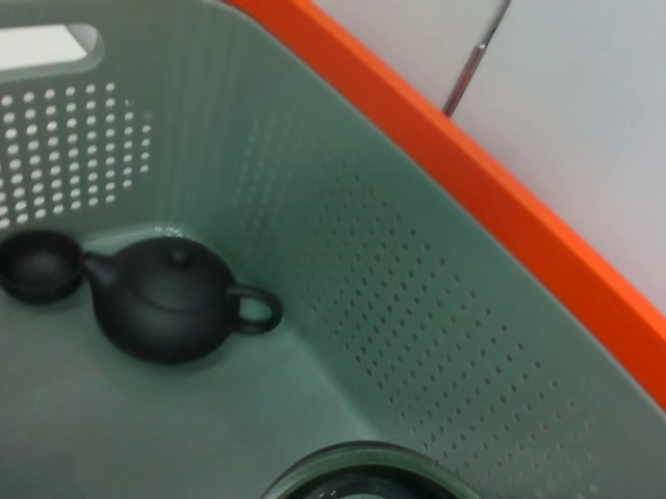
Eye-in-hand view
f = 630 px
(1) does the spot at pixel <127, 169> sit further than 0.3 m away from the lens
Solution: yes
(2) From this vantage point, how far off is the spot at pixel <308, 46>?
Solution: 0.314 m
(3) Could you tell me how far apart the spot at pixel <137, 234> and the spot at pixel <293, 299> really are?
Solution: 0.116 m
(4) Please tell me the depth of the spot at pixel <447, 441> as seen from the camera.
Solution: 0.340 m
(5) Could you check which is nearer to the camera, the spot at pixel <461, 227> or the spot at pixel <293, 299>?
Solution: the spot at pixel <461, 227>
